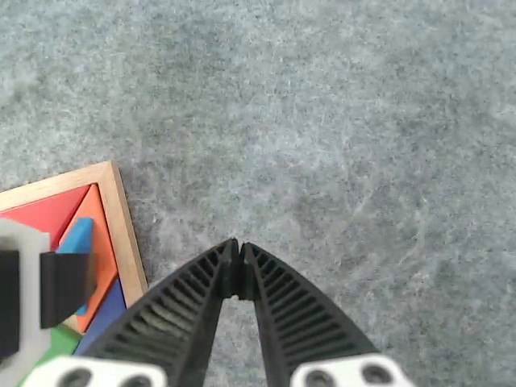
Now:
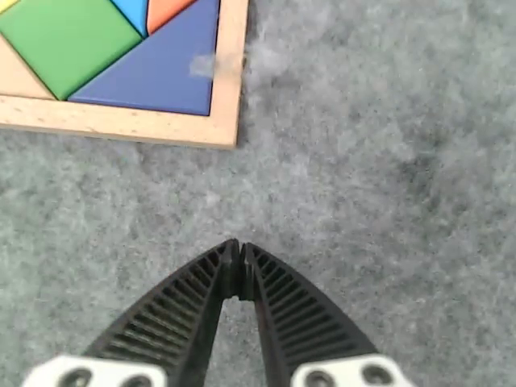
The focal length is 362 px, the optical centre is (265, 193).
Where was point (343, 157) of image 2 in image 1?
[249, 356]
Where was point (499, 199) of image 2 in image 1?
[378, 338]
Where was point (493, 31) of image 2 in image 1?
[324, 210]
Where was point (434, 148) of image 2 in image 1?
hidden
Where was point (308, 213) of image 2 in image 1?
out of view
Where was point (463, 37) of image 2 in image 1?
[303, 226]
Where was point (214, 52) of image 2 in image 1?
hidden
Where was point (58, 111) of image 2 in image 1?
out of view
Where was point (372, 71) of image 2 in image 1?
hidden
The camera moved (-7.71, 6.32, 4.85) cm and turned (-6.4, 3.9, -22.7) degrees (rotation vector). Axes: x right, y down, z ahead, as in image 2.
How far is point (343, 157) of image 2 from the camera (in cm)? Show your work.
In image 1: (249, 356)
Lens distortion: small
Corrected for the turn = (249, 356) rotated by (6.4, -3.9, 22.7) degrees = (174, 289)
Disparity in x = 174 - 343 = -169 px
Pixels from centre = 174 - 265 = -91 px
Depth = (focal length × move right - pixels from centre × move ahead) / disparity = (362 × (-7.71) - (-91) × 4.85) / (-169) = (-2791.02 - (-441.35)) / (-169) = -2349.67 / (-169) = 13.9 cm
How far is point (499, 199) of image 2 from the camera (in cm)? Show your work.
In image 1: (378, 338)
Lens distortion: small
Corrected for the turn = (378, 338) rotated by (6.4, -3.9, 22.7) degrees = (295, 318)
Disparity in x = 295 - 499 = -204 px
Pixels from centre = 295 - 265 = 30 px
Depth = (focal length × move right - pixels from centre × move ahead) / disparity = (362 × (-7.71) - 30 × 4.85) / (-204) = (-2791.02 - 145.5) / (-204) = -2936.52 / (-204) = 14.4 cm
